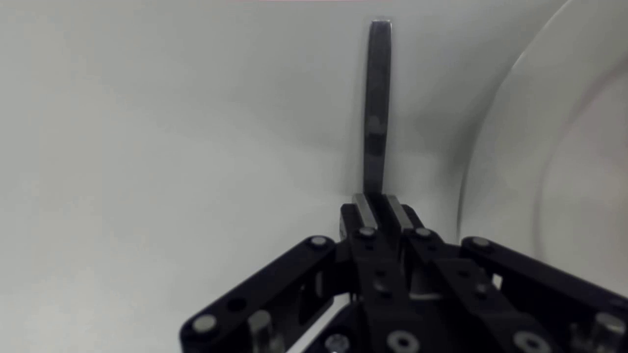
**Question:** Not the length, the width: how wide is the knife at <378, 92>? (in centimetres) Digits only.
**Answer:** 1.2

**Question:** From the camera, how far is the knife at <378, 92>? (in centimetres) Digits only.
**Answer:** 16.2

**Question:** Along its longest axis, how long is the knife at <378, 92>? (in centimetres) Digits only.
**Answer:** 8.2

